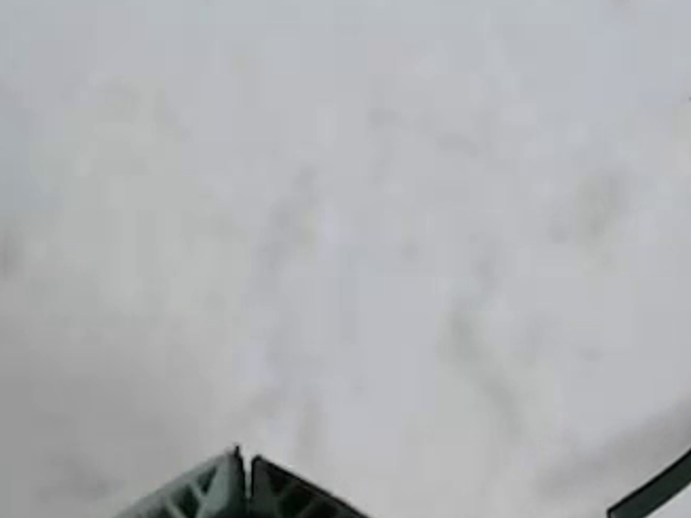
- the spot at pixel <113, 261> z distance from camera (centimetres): 17.5
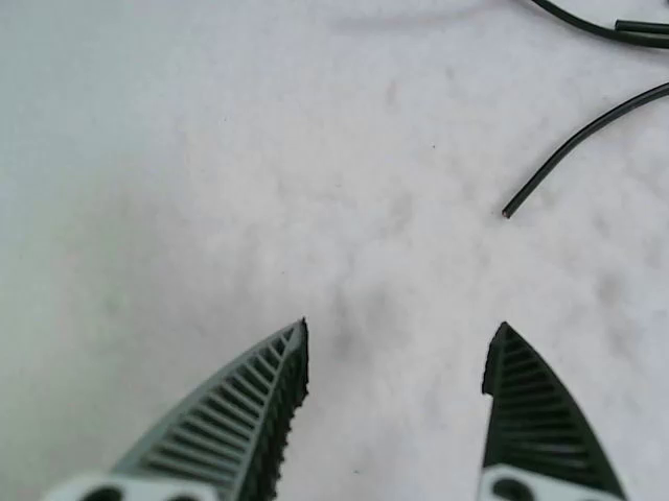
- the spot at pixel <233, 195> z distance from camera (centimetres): 17.1
